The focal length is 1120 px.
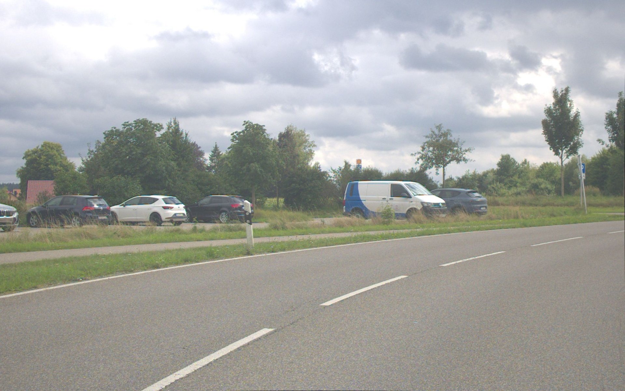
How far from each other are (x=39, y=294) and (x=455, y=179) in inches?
2424

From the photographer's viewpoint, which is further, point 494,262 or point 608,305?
point 494,262

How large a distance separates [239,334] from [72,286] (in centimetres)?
459

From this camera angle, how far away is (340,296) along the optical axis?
45.7ft

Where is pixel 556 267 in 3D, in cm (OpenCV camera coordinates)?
(412, 126, 1862)

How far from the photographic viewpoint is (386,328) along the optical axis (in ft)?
36.4

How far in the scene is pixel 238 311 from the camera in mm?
12383

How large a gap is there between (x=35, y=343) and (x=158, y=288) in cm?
470

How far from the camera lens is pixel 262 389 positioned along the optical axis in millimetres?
7893

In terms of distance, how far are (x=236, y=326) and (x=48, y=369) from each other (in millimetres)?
2854

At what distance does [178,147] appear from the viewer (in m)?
59.4

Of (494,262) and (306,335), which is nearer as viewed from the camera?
(306,335)

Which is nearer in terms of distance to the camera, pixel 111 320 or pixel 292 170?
pixel 111 320

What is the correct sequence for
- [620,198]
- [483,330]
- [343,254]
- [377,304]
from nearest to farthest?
[483,330]
[377,304]
[343,254]
[620,198]

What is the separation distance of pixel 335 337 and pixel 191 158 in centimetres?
6014

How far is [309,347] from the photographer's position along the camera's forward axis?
9840 mm

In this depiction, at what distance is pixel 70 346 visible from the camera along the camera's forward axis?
965cm

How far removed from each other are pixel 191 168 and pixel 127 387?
52136mm

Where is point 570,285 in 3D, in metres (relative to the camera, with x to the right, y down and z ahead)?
(3.66, 1.32, 15.66)

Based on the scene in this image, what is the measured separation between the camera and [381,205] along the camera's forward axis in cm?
5026

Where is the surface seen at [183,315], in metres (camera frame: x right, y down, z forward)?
(-1.36, 1.31, 11.93)

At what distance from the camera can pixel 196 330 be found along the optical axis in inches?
427

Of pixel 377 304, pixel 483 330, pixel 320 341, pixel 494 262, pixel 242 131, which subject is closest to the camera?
pixel 320 341
